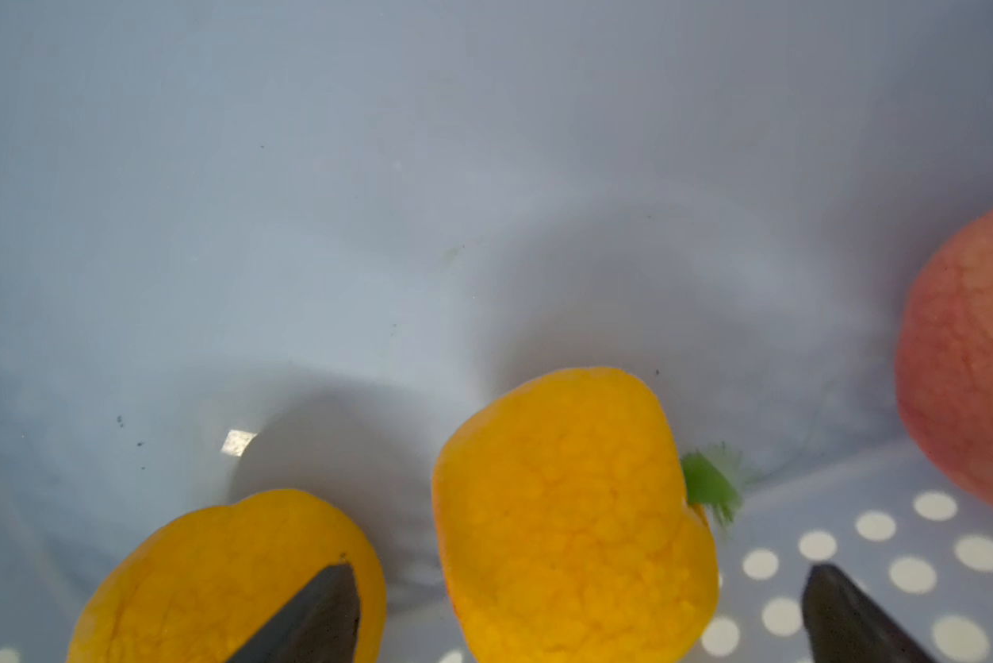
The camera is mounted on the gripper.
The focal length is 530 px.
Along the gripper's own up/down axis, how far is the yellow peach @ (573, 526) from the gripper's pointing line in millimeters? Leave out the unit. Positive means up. 9
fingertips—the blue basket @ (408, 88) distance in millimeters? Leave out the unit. 109
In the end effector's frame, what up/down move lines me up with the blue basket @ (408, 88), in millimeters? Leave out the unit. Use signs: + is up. 73
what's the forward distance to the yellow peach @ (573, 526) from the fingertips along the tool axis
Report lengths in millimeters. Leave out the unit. 7
